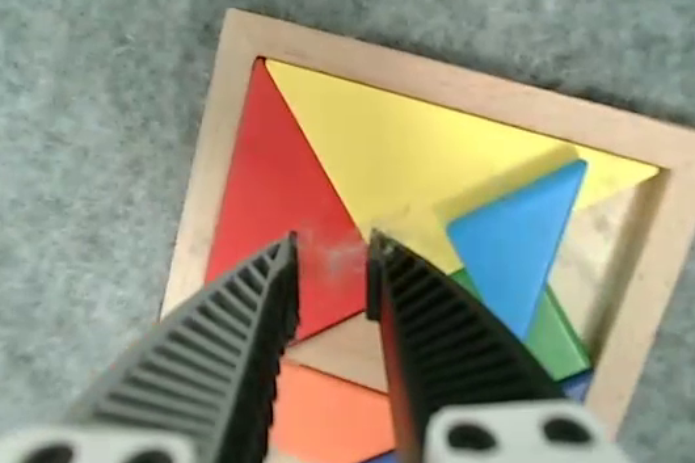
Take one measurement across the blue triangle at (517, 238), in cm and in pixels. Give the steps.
Physical size ≈ 2.4 cm
Edges: (458, 217), (554, 251)
Size in the image = √((554 − 458)² + (251 − 217)²) = 102 px
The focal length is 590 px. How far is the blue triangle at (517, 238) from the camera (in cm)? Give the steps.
Distance from the camera = focal length × physical size ÷ size in the image = 590 × 2.4 ÷ 102 = 13.9 cm
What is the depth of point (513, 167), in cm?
13.9
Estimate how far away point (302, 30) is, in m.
0.138
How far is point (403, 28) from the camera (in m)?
0.138
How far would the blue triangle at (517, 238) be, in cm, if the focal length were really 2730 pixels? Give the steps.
Distance from the camera = focal length × physical size ÷ size in the image = 2730 × 2.4 ÷ 102 = 64.2 cm
